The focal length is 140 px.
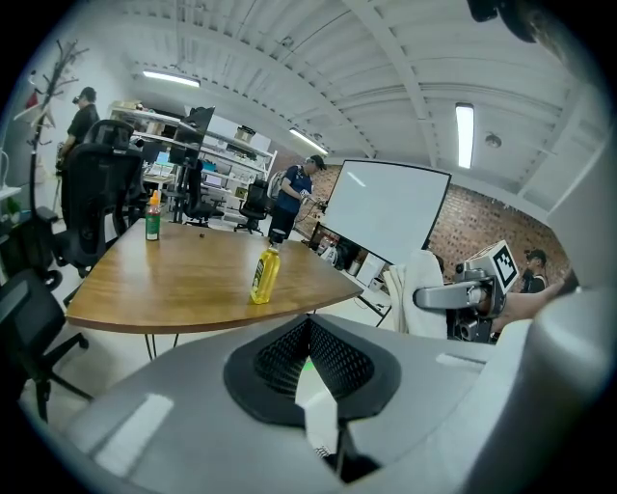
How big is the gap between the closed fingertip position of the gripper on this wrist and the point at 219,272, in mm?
436

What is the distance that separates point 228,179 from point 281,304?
504.5 centimetres

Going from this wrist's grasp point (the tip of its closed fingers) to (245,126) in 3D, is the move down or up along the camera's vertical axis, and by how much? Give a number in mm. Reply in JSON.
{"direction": "up", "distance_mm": 2711}

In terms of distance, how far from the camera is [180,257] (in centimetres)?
39.9

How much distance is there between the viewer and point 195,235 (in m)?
0.565

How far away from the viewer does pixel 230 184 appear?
166.15 inches

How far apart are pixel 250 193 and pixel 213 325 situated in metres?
3.113

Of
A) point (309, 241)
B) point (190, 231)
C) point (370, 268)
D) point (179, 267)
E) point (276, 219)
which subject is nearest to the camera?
point (179, 267)

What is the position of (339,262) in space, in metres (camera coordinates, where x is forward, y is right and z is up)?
(3.070, 0.686, -0.409)

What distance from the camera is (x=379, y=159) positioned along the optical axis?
129.45 inches

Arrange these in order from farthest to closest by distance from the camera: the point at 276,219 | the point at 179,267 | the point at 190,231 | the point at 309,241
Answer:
the point at 309,241, the point at 276,219, the point at 190,231, the point at 179,267

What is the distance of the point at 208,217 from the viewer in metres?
1.948

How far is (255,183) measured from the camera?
2957 millimetres

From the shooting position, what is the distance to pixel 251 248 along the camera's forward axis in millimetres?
684

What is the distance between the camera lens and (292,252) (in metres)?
0.854

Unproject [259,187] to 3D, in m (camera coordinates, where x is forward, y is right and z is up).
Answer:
(3.043, -1.072, 1.257)

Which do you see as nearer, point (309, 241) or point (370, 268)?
point (370, 268)

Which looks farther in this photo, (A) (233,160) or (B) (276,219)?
(A) (233,160)

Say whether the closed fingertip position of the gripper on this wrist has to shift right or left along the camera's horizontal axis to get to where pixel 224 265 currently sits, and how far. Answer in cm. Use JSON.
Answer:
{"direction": "left", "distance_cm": 30.5}

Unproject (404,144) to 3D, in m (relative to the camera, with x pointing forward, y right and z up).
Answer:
(2.349, 2.008, 2.078)

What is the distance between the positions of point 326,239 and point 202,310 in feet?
11.471

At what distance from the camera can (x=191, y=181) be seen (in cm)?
161.0

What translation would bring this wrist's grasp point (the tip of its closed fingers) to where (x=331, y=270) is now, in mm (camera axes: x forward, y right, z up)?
(700, 124, -98)

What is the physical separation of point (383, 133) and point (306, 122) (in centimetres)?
187.0

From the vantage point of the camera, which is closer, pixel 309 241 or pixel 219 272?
pixel 219 272

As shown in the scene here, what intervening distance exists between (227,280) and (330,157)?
17.260ft

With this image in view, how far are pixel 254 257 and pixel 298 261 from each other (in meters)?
0.235
